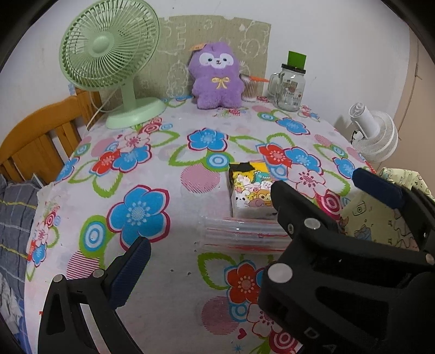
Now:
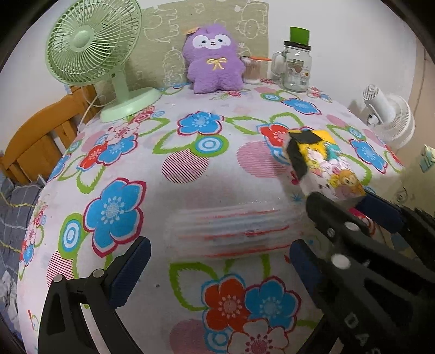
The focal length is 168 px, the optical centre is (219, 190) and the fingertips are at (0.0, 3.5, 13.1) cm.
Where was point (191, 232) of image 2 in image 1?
[213, 232]
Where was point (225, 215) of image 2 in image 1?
[239, 219]
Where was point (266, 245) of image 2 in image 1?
[271, 246]
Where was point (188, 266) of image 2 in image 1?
[213, 256]
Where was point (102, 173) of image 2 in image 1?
[120, 179]
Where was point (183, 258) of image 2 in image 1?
[208, 250]
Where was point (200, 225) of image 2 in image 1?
[221, 225]
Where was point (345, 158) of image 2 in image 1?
[327, 174]
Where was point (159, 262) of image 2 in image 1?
[189, 254]
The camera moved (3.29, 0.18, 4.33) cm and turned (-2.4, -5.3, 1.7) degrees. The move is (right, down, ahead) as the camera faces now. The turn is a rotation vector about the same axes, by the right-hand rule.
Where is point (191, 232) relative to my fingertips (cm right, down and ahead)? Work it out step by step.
In image 1: (213, 232)
Lens distortion: small
With the camera's turn undone = (213, 232) rotated by (2.4, 5.3, -1.7) degrees = (230, 225)
Shift in x = 230 − 191 = 39 px
Pixels from centre = 230 − 219 = 11 px
Depth = (focal length × move right − pixels from centre × move ahead) / shift = (168 × 3.29 − 11 × 4.33) / 39 = (552.72 − 47.63) / 39 = 505.09 / 39 = 13.0 cm
Right of the camera ≈ -2.2 cm
Down from the camera ≈ 3.4 cm
From the fingertips = (right, down, depth) − fingertips = (-2.2, 3.4, 13.0) − (0.0, 3.5, 13.1) = (-2.2, -0.1, -0.1) cm
Between the fingers? maybe
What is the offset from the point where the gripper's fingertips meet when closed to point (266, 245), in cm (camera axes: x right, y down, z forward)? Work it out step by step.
In image 1: (271, 246)
Lens distortion: too large to triangulate
Estimated depth ≈ 12.1 cm
Right of the camera ≈ 3.7 cm
Down from the camera ≈ 4.2 cm
From the fingertips = (right, down, depth) − fingertips = (3.7, 4.2, 12.1) − (0.0, 3.5, 13.1) = (3.7, 0.7, -1.0) cm
Between the fingers? maybe
